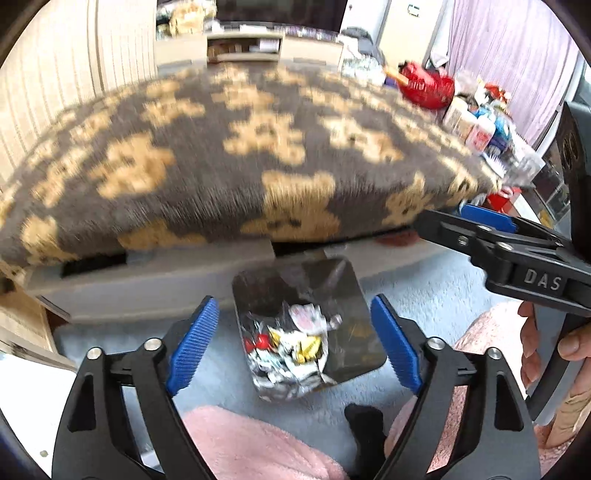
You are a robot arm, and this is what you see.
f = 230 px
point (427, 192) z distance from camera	29.4 centimetres
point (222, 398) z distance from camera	39.0 centimetres
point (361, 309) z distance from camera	32.4 centimetres
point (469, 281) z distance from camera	68.7 centimetres
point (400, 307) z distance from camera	58.9 centimetres
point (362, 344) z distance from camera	29.1 centimetres
